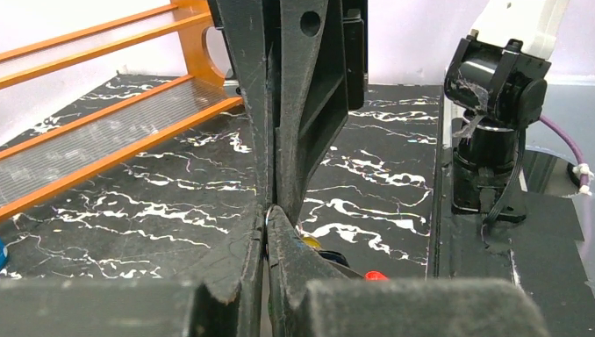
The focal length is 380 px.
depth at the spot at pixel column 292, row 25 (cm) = 14.2
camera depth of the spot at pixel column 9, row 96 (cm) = 65.4
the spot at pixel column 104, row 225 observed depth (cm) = 43.5
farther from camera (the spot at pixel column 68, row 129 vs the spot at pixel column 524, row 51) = spot at pixel column 68, row 129
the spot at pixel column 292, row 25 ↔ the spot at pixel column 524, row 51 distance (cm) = 31.6
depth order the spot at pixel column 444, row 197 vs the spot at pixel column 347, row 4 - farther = spot at pixel column 444, row 197
